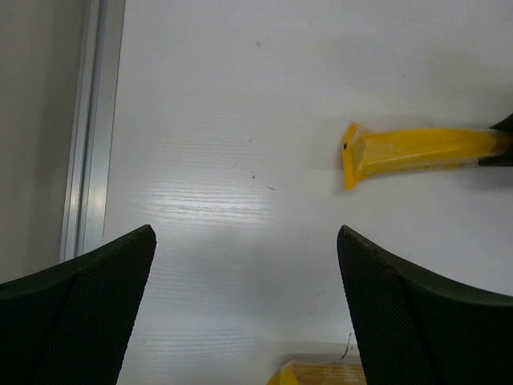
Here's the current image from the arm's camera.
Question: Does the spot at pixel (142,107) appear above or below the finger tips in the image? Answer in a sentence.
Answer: The spot at pixel (142,107) appears above the finger tips in the image.

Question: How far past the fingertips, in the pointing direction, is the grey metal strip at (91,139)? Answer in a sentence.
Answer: Only counting the approach direction, the grey metal strip at (91,139) is forward of the fingertip plane by 17.5 cm.

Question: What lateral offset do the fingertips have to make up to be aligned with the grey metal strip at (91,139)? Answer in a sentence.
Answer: Compared with the fingertips, the grey metal strip at (91,139) sits off to the side by 17.2 cm left.

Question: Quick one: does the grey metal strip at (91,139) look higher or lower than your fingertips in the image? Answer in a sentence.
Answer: In the image, the grey metal strip at (91,139) appears higher than the fingertips.

